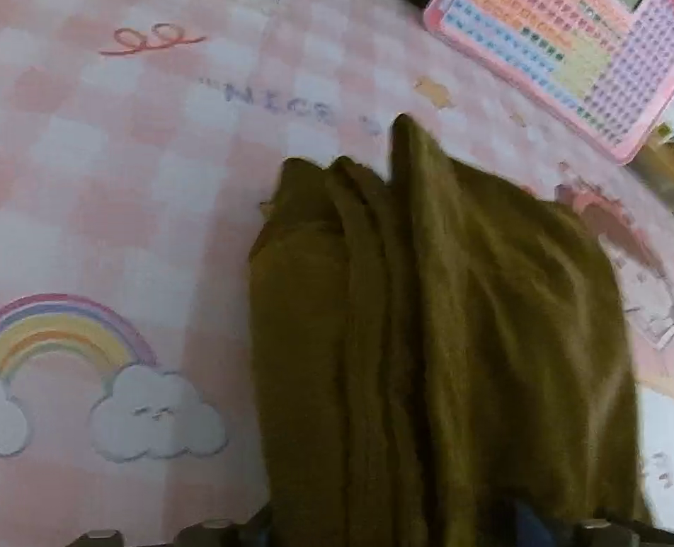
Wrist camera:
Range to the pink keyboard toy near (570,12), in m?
The pink keyboard toy near (570,12) sits about 0.44m away.
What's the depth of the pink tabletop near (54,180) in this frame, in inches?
That's 7in.
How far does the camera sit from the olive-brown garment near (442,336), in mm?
Maybe 138mm.
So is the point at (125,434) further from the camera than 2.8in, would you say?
yep
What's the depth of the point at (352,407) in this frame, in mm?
About 124mm.
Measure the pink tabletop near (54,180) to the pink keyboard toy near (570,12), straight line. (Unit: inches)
Close to 19in.
